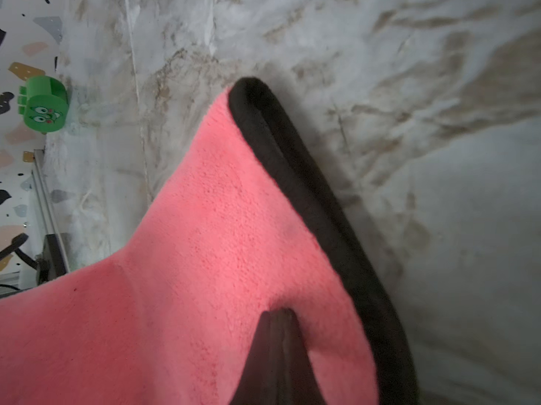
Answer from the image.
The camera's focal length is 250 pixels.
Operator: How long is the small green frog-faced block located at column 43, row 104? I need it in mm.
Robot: 68
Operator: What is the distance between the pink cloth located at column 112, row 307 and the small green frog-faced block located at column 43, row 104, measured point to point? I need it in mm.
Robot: 295
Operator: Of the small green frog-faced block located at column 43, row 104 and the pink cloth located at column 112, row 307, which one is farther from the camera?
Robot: small green frog-faced block
